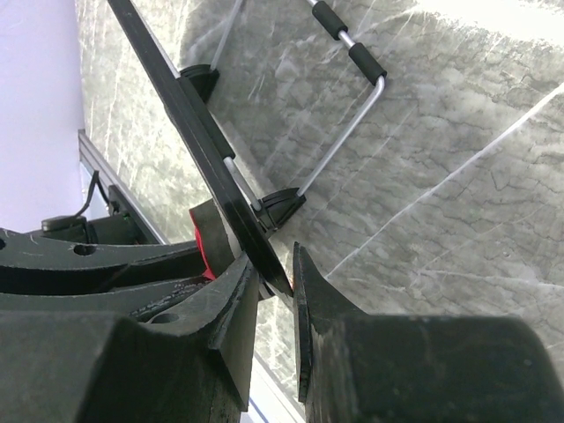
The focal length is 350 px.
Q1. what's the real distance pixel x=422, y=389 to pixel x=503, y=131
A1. My estimate is 17.1 centimetres.

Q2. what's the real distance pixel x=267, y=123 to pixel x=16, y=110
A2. My estimate is 59.9 centimetres.

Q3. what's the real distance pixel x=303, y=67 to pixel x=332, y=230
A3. My estimate is 11.9 centimetres.

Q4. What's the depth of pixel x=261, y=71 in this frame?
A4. 27.8 centimetres from the camera.

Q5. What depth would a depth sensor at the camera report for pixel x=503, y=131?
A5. It's 16.4 centimetres away.

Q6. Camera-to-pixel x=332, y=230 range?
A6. Depth: 25.8 centimetres.

